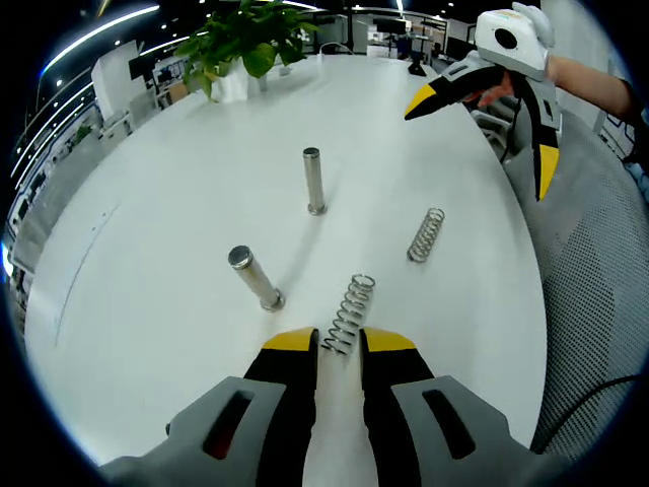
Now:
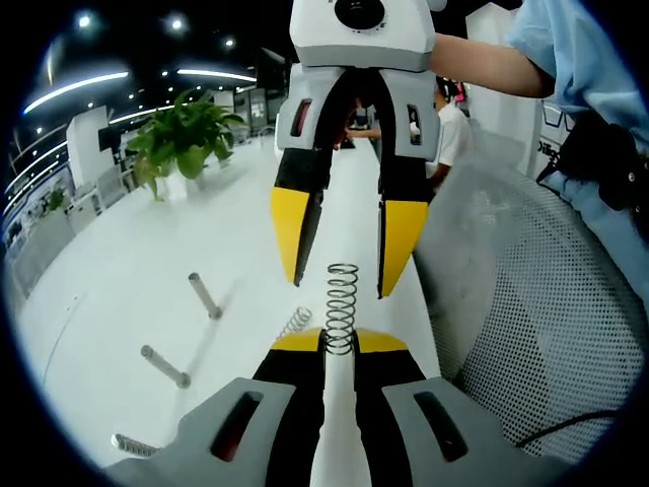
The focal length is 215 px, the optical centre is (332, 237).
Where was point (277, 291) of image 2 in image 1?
[393, 187]
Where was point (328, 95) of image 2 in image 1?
moved
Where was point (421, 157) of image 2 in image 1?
moved
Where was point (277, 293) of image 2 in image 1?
[393, 190]
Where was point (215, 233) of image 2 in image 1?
[295, 126]
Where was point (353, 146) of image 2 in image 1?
[425, 74]
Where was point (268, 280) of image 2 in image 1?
[378, 175]
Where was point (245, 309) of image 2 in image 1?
[358, 203]
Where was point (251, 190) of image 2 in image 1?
[327, 93]
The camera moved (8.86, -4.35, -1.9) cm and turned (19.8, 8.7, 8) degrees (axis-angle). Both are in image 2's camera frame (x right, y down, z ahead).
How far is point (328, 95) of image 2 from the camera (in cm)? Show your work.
Match in image 1: it moved, so can't triangulate
Depth ≈ 9.8 cm
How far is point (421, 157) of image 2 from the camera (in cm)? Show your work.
Match in image 1: it moved, so can't triangulate
Depth ≈ 9.2 cm
